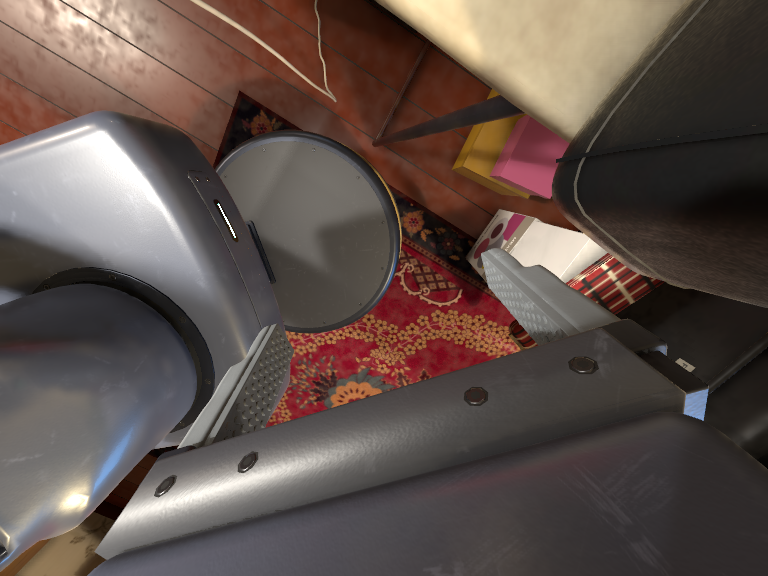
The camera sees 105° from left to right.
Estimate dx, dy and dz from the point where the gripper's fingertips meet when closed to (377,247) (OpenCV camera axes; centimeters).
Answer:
(-1.7, -12.2, 66.9)

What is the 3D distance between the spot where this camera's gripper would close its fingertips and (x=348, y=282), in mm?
716

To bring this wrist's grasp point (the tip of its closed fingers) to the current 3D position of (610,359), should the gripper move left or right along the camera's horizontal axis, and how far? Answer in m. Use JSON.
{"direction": "right", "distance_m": 0.043}

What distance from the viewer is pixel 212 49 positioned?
0.91 metres

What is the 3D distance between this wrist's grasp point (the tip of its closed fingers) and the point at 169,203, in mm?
174

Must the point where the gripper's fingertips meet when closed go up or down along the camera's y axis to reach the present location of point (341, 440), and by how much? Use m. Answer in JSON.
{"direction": "down", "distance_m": 0.022}

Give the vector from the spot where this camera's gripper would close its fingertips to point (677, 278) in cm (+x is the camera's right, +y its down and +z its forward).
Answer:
(16.5, -1.4, 0.9)

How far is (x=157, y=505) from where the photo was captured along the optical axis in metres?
0.06

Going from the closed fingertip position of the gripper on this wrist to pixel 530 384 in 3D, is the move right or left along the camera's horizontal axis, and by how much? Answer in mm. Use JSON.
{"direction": "right", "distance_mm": 29}

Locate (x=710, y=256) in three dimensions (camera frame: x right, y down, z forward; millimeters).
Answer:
(135, -13, 122)

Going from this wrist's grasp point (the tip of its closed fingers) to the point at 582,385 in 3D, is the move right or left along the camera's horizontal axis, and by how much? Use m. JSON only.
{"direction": "right", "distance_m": 0.036}

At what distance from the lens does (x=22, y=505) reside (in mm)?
156

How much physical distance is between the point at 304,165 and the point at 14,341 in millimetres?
700

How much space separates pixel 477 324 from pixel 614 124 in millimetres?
1064

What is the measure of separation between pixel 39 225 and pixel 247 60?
0.97m

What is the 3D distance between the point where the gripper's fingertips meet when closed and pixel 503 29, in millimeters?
179

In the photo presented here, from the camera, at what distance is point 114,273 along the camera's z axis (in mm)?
226

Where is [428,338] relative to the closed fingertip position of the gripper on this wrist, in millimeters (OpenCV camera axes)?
(181, 195, 1034)

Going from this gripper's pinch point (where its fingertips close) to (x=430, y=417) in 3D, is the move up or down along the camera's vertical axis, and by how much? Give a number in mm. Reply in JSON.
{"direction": "down", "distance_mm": 16}

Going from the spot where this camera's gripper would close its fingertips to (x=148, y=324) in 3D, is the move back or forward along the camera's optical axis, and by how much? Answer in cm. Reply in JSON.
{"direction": "forward", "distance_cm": 6.0}
